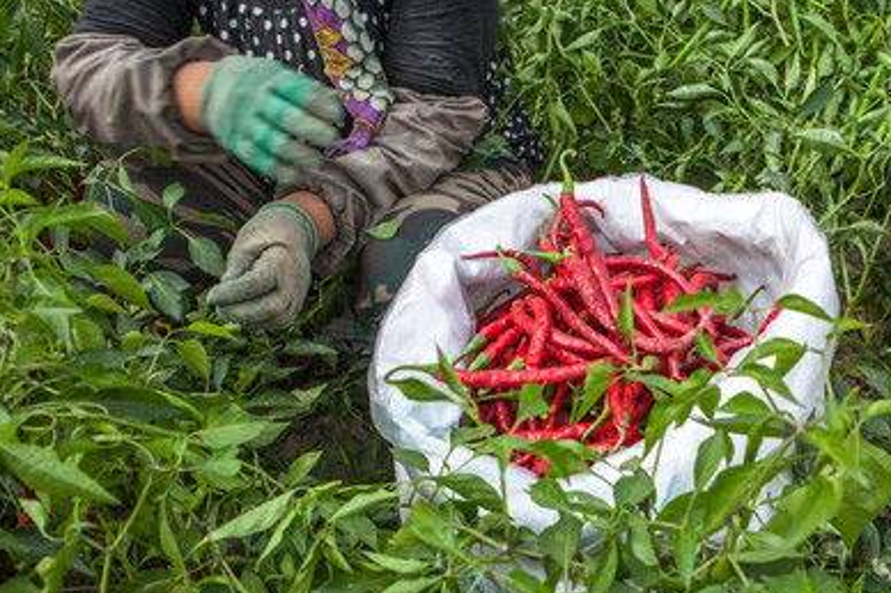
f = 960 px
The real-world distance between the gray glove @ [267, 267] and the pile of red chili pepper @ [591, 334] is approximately 367 mm.
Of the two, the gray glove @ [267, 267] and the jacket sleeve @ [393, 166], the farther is the jacket sleeve.
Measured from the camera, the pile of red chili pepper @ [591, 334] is 1111 mm away.
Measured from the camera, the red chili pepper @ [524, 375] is 1058 mm away.
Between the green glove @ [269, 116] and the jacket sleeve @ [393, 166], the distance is 192 mm.
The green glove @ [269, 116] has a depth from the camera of 1060 mm.
